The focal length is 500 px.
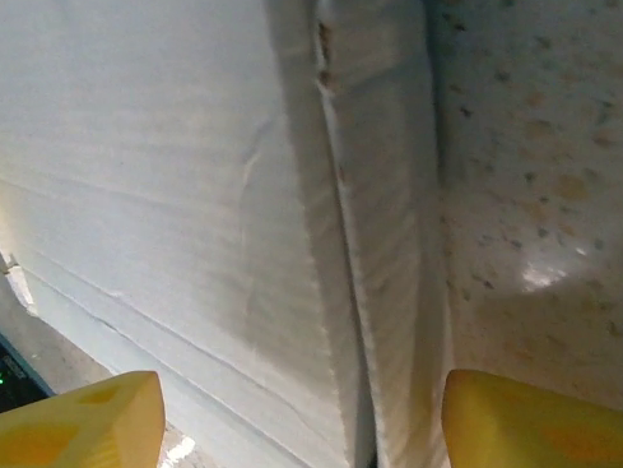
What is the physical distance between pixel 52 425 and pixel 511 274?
0.077 metres

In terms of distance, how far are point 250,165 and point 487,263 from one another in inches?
1.81

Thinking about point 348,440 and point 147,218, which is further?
point 147,218

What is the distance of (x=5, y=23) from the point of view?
0.126m

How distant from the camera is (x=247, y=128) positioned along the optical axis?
0.263ft

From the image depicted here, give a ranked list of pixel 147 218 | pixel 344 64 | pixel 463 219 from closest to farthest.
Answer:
pixel 344 64, pixel 463 219, pixel 147 218

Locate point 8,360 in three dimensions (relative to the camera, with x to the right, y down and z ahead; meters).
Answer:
(-0.296, 0.123, 0.479)

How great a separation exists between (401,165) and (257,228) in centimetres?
2.8

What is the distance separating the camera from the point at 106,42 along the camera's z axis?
0.098m

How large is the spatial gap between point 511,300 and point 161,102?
0.245ft

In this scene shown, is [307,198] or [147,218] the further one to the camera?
[147,218]

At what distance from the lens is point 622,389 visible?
0.085 meters

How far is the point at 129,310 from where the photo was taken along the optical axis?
152 millimetres

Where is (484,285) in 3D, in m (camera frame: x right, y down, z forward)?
(0.032, 0.009, 0.094)

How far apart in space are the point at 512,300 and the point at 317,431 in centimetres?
4.7

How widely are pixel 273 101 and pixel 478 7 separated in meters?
0.034

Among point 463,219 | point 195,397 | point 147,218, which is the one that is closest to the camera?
point 463,219

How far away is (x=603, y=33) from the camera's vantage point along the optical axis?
6.5 centimetres

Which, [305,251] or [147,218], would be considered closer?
[305,251]

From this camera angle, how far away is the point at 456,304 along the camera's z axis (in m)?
0.100

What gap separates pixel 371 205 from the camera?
0.258 ft

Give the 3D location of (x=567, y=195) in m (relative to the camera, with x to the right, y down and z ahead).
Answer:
(0.039, -0.006, 0.077)

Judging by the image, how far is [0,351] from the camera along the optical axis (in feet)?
1.618
